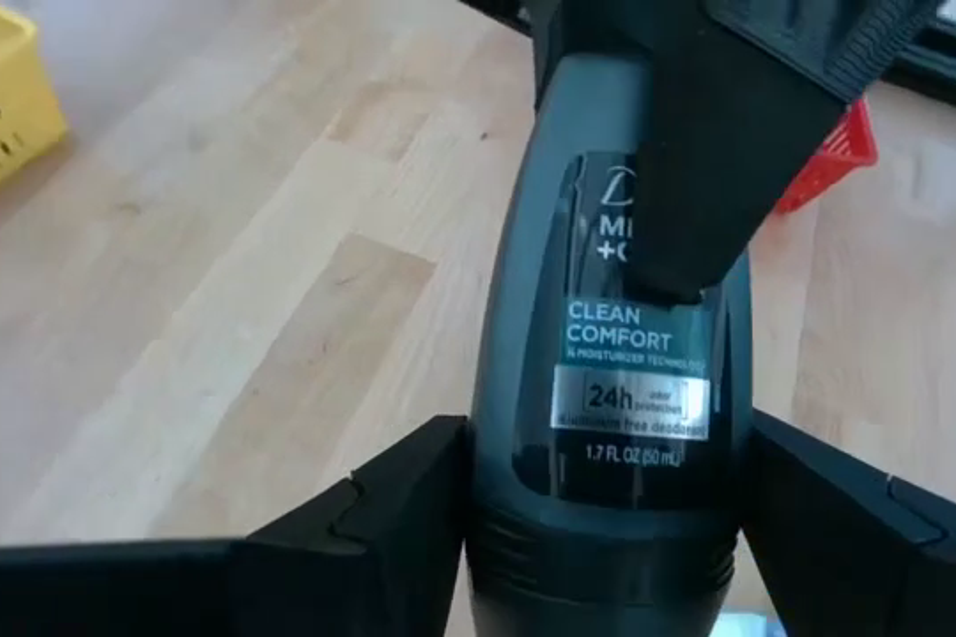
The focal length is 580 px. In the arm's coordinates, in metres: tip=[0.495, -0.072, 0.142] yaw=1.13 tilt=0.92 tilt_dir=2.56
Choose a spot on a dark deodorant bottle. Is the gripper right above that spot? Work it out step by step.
Dark deodorant bottle: pixel (632, 381)
Where the gripper would land: (597, 424)
Offset right in the image ≈ -0.002 m
Offset up in the image ≈ -0.005 m (as if seen from straight overhead; perspective puts the point's pixel above the landing spot)
Image right, in the arm's axes = (cos(yaw), sin(yaw)) = (cos(1.13), sin(1.13)) = (0.427, 0.904)
Image up, in the arm's axes = (-sin(yaw), cos(yaw)) = (-0.904, 0.427)
Move = offset right × image right + offset up × image up = -0.002 × (0.427, 0.904) + (-0.005) × (-0.904, 0.427) = (0.004, -0.004) m
Target = tip + move = (0.495, -0.072) + (0.004, -0.004) = (0.499, -0.076) m
Length of the move = √(0.004² + (-0.004)²) = 0.006 m
Lined up (within 0.02 m)? 0.006 < 0.02, so yes
